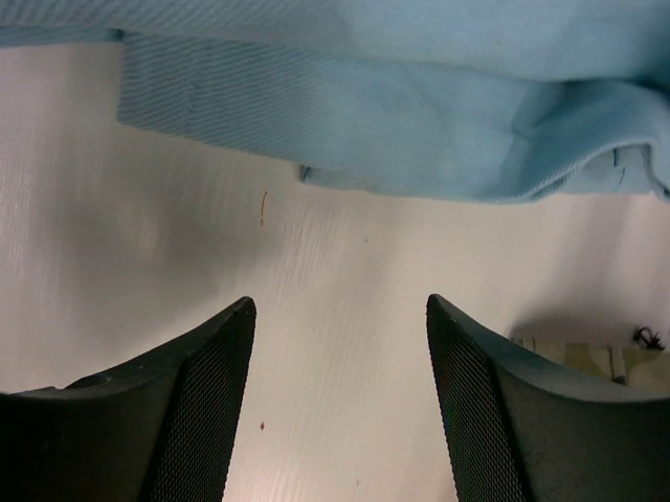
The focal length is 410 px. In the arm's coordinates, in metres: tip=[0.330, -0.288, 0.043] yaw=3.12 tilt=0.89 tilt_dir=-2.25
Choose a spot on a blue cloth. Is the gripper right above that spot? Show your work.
Blue cloth: pixel (464, 99)
Where the gripper would land: (289, 282)
Offset right in the picture ≈ 0.075 m
Offset up in the picture ≈ 0.077 m
Picture right, in the arm's axes = (cos(yaw), sin(yaw)) = (cos(3.12), sin(3.12)) = (-1.000, 0.022)
Picture up, in the arm's axes = (-sin(yaw), cos(yaw)) = (-0.022, -1.000)
Move = offset right × picture right + offset up × picture up = 0.075 × (-1.000, 0.022) + 0.077 × (-0.022, -1.000) = (-0.077, -0.075) m
Target = tip + move = (0.330, -0.288) + (-0.077, -0.075) = (0.253, -0.363) m
Length of the move = √((-0.077)² + (-0.075)²) = 0.107 m
Lined up (within 0.02 m)? 0.107 ≥ 0.02, so no
